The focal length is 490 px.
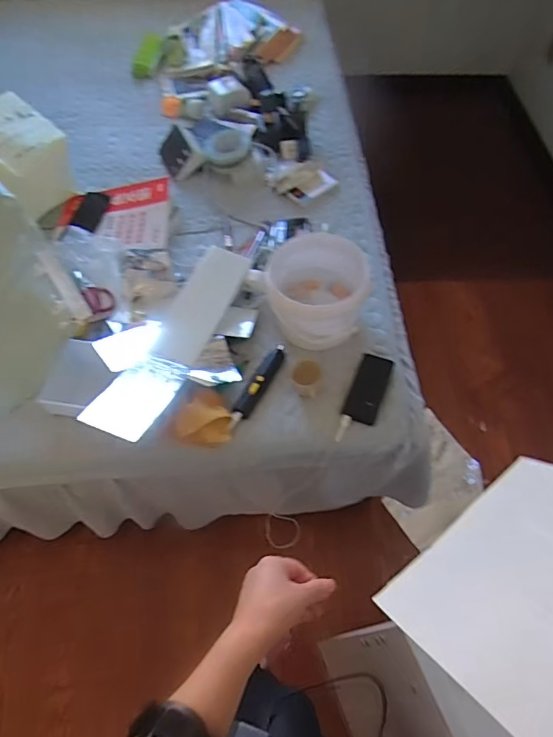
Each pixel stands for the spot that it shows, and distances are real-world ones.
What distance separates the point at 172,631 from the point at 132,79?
5.242ft

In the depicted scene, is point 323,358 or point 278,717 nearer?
point 278,717

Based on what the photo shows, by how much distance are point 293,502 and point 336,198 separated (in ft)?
2.502

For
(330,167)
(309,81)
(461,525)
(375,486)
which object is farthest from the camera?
(309,81)

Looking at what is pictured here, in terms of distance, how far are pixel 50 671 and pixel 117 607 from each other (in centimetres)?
18.4

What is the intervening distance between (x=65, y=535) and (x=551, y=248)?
1.821 meters

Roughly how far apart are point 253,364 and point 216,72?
100.4 cm

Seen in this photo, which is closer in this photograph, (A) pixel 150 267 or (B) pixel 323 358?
(B) pixel 323 358

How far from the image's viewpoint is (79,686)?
108.0 centimetres

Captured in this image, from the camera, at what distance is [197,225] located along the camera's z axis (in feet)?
3.986

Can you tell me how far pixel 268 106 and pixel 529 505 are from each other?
3.905ft

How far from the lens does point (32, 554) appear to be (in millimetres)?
1171

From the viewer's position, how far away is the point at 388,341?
3.329ft

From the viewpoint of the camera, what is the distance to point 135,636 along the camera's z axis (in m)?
1.121

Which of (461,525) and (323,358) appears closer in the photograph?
(461,525)

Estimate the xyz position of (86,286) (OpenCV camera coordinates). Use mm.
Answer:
(-424, -183, 1085)

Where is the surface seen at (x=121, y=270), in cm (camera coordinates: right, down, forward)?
(-34.6, -21.9, 108.5)

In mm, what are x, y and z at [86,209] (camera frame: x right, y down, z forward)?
(-480, -401, 1226)

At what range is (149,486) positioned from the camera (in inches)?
39.57

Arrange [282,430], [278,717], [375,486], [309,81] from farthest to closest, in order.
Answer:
[309,81] > [375,486] > [282,430] > [278,717]

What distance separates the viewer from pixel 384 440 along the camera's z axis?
3.025 feet

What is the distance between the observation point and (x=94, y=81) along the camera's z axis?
5.032ft

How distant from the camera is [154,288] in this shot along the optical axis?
3.498 ft
